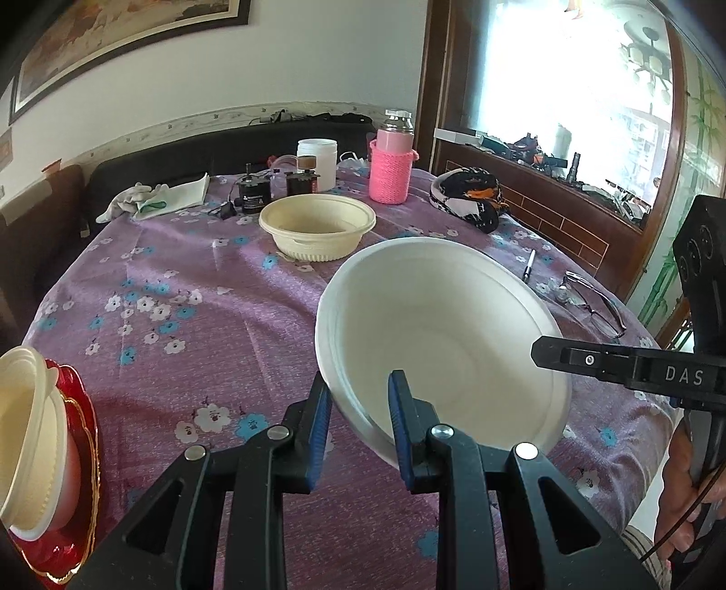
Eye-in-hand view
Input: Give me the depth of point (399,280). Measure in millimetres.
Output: 173
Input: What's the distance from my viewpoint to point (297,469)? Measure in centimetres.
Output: 6.8
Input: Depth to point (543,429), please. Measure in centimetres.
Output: 11.8
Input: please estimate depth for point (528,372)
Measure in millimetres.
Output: 152
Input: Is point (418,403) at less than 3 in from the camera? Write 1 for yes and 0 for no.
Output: 0
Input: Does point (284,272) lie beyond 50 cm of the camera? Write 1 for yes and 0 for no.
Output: 0
